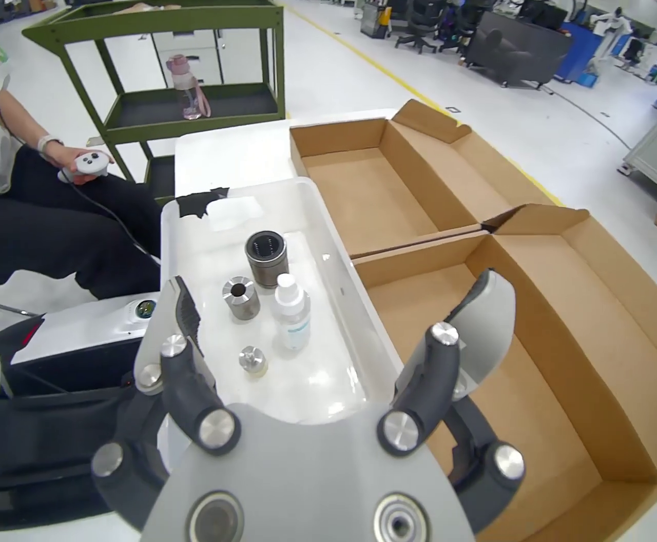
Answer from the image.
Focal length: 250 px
**What is the depth value of the slotted metal sleeve at (239, 297)? Reply in plain English.**
Approximately 28.7 cm.

**Estimate the distance from the camera to the small white bottle at (292, 316). Reply in plain English.**
Approximately 22.6 cm.

**Tell me the distance from the viewpoint to the black cylindrical bearing at (265, 258). Reply in plain English.**
Around 29.5 cm.

